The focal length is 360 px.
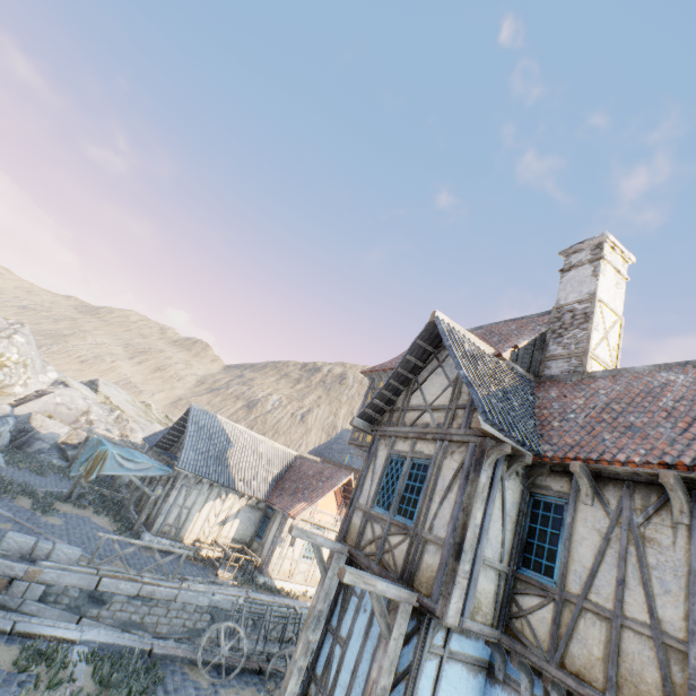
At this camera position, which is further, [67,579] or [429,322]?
[67,579]

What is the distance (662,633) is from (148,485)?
845 inches

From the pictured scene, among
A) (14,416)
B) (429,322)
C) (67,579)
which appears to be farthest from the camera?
(14,416)

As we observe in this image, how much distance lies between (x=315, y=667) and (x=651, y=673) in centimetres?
628

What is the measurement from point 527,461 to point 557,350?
5130 millimetres

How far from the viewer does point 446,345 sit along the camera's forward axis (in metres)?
8.21

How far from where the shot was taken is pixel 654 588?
15.5ft

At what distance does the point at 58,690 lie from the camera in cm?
674

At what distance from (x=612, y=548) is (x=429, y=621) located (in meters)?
3.09

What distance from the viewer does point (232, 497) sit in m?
18.9

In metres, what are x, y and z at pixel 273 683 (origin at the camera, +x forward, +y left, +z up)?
(9.94, 2.03, -9.21)

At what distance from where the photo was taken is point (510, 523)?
6528mm

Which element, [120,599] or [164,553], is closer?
[120,599]

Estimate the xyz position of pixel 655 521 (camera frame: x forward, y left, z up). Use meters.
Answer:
(5.06, -4.25, -2.40)

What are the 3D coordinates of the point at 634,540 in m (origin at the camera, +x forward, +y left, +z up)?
(5.13, -4.01, -2.71)

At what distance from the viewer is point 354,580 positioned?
5781mm

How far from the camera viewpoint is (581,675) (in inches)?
194

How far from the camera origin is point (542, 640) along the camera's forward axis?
215 inches

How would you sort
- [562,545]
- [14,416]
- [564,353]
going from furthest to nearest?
[14,416] → [564,353] → [562,545]

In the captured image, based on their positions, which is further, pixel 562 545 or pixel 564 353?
pixel 564 353

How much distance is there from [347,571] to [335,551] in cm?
289

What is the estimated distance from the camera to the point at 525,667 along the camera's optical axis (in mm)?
5777

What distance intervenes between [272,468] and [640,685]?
63.2 feet
